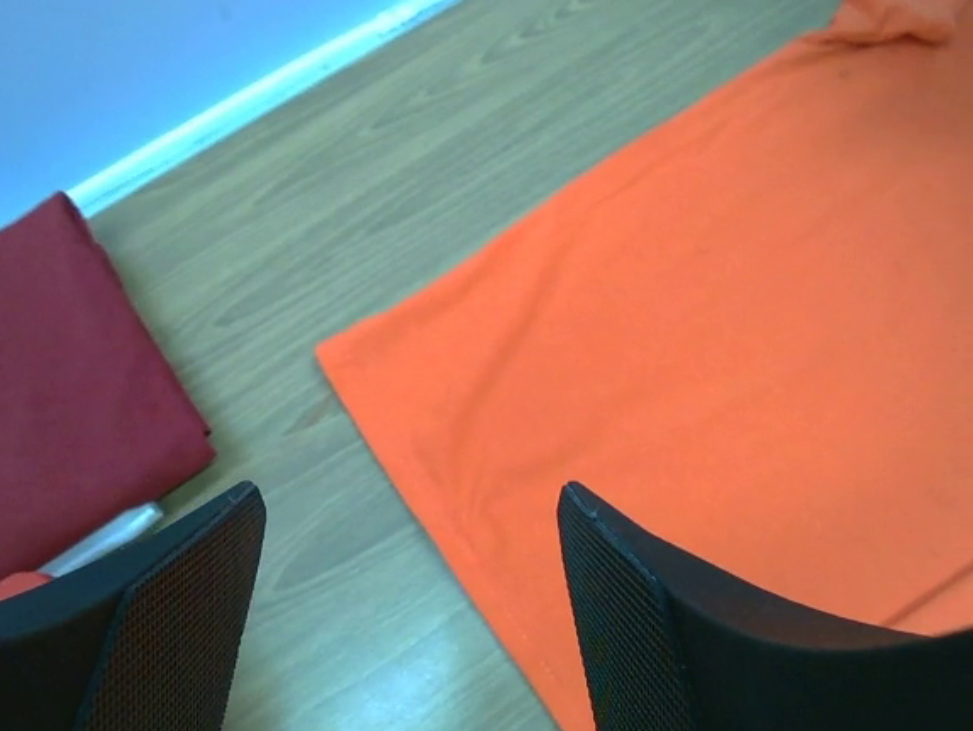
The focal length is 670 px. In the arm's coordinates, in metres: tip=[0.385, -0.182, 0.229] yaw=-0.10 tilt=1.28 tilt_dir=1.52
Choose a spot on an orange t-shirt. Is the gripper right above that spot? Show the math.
Orange t-shirt: at (719, 338)
Spot straight below the gripper: (487, 610)
Offset right in the picture ≈ 0.136 m
Offset up in the picture ≈ 0.143 m
Picture right, in the arm's axes = (cos(yaw), sin(yaw)) = (cos(-0.10), sin(-0.10)) = (0.995, -0.100)
Picture up, in the arm's axes = (-sin(yaw), cos(yaw)) = (0.100, 0.995)
Move = offset right · picture right + offset up · picture up = 0.136 · (0.995, -0.100) + 0.143 · (0.100, 0.995) = (0.150, 0.129) m
New position = tip + move = (0.385, -0.182) + (0.150, 0.129) = (0.535, -0.053) m
Distance to move = √(0.150² + 0.129²) = 0.198 m
Lined up (within 0.02 m)? 0.198 ≥ 0.02, so no
